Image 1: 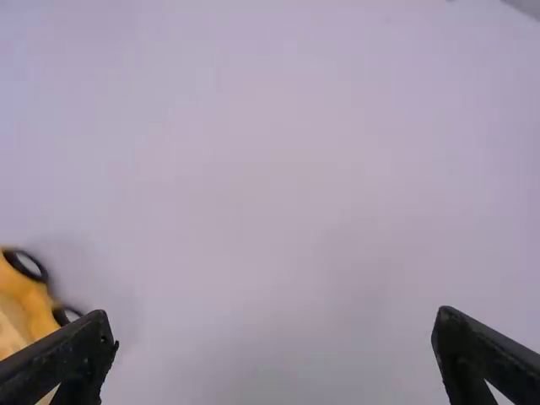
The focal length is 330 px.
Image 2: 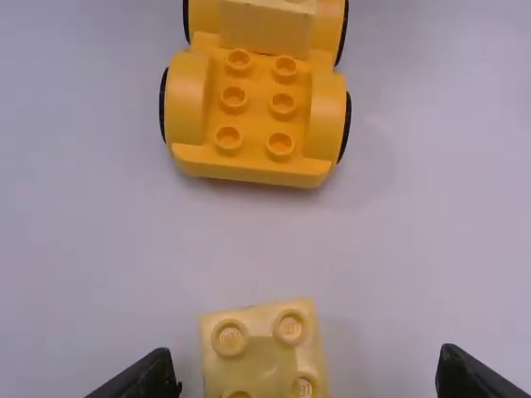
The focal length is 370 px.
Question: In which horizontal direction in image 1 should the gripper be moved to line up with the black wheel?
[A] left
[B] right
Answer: A

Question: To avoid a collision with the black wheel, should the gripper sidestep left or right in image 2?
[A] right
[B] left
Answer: B

